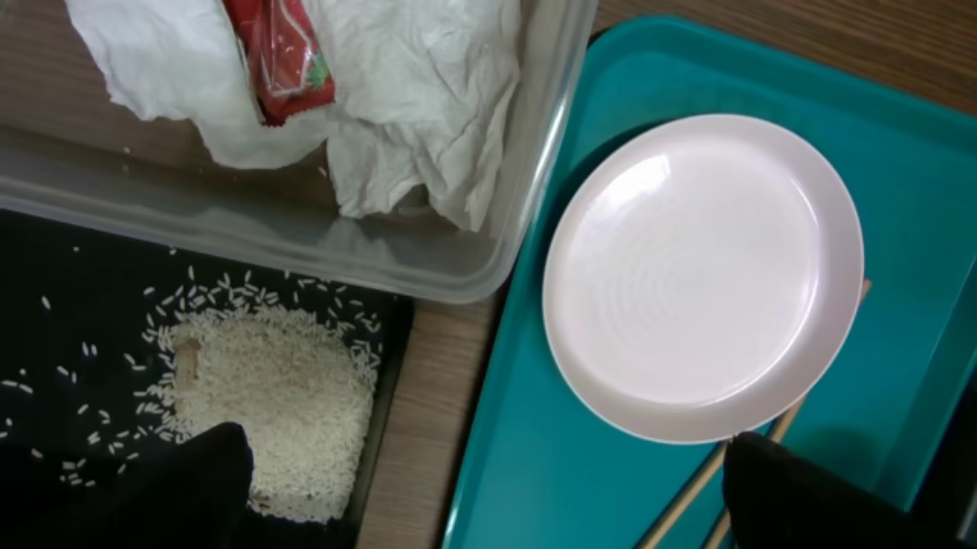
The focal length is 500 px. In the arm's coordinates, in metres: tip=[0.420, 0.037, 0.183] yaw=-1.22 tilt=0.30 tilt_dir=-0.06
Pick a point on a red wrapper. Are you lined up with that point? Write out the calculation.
Red wrapper: pixel (293, 86)
Spot straight below the gripper: (447, 276)
Gap right in the image ≈ -0.069 m
Gap up in the image ≈ 0.093 m
Image right, in the arm's axes = (cos(yaw), sin(yaw)) = (cos(-1.22), sin(-1.22)) = (0.344, -0.939)
Image up, in the arm's axes = (-sin(yaw), cos(yaw)) = (0.939, 0.344)
Move = gap right × image right + gap up × image up = -0.069 × (0.344, -0.939) + 0.093 × (0.939, 0.344) = (0.064, 0.097) m
New position = tip + move = (0.420, 0.037) + (0.064, 0.097) = (0.484, 0.134) m
Distance to move = √(0.064² + 0.097²) = 0.116 m
Lined up (within 0.02 m)? 0.116 ≥ 0.02, so no
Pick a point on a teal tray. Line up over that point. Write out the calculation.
Teal tray: pixel (568, 485)
Spot straight below the gripper: (447, 276)
Gap right in the image ≈ 0.075 m
Gap up in the image ≈ -0.136 m
Image right, in the arm's axes = (cos(yaw), sin(yaw)) = (cos(-1.22), sin(-1.22)) = (0.344, -0.939)
Image up, in the arm's axes = (-sin(yaw), cos(yaw)) = (0.939, 0.344)
Move = gap right × image right + gap up × image up = 0.075 × (0.344, -0.939) + (-0.136) × (0.939, 0.344) = (-0.102, -0.117) m
New position = tip + move = (0.420, 0.037) + (-0.102, -0.117) = (0.318, -0.080) m
Distance to move = √((-0.102)² + (-0.117)²) = 0.155 m
Lined up before moving (within 0.02 m)? 0.155 ≥ 0.02, so no
